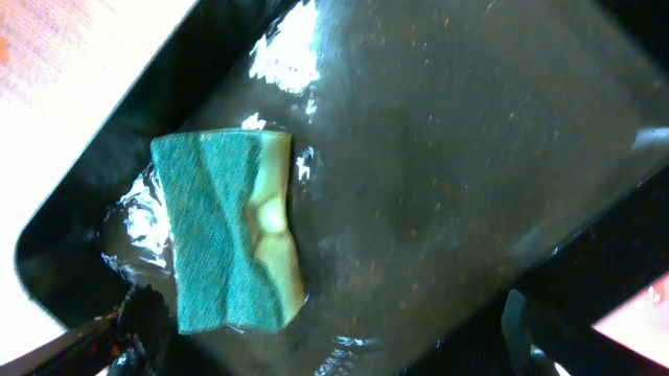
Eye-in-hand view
tool tip to the green sponge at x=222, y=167	7.9 cm
